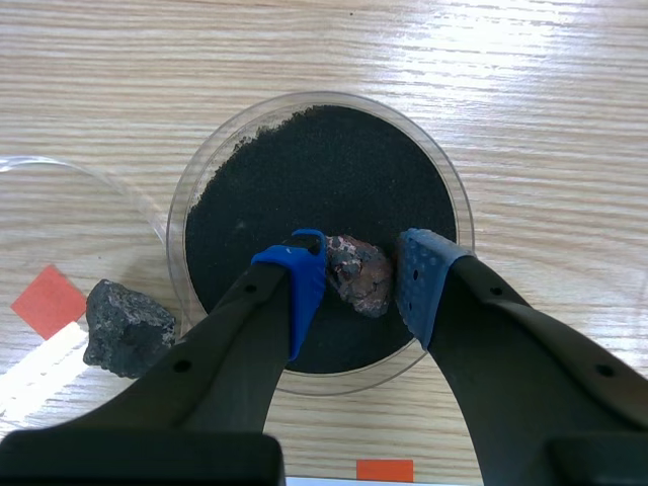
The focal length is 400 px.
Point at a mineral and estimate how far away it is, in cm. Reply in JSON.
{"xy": [360, 278], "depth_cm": 14.5}
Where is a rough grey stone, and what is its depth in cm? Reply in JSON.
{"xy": [127, 327], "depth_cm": 11.8}
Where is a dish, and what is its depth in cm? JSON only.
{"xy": [177, 218], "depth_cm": 13.2}
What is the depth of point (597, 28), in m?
0.12
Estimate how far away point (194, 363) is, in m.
0.08
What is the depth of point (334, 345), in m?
0.13
